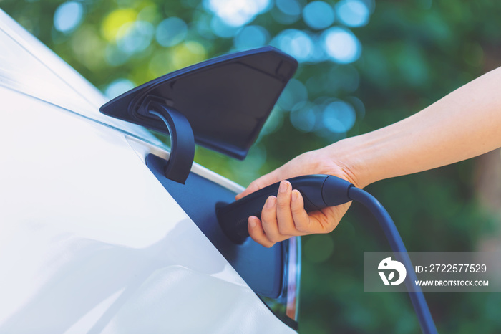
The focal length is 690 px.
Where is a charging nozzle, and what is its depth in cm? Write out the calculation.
Position in the image: (255, 202)
Endpoints: (220, 221), (348, 182)
Apparent size = sqrt((348 - 220)**2 + (221 - 182)**2) = 134 px
Real size ~ 18.4 cm
Depth = focal length * real size / apparent size = 690 * 18.4 / 134 = 94.7 cm
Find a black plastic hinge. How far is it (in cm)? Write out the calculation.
Position in the image: (176, 137)
Endpoints: (158, 97), (187, 178)
Apparent size = sqrt((187 - 158)**2 + (178 - 97)**2) = 86 px
Real size ~ 11.0 cm
Depth = focal length * real size / apparent size = 690 * 11.0 / 86 = 88.3 cm
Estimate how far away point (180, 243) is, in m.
0.809
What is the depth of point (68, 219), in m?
0.741
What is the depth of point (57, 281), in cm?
72.3
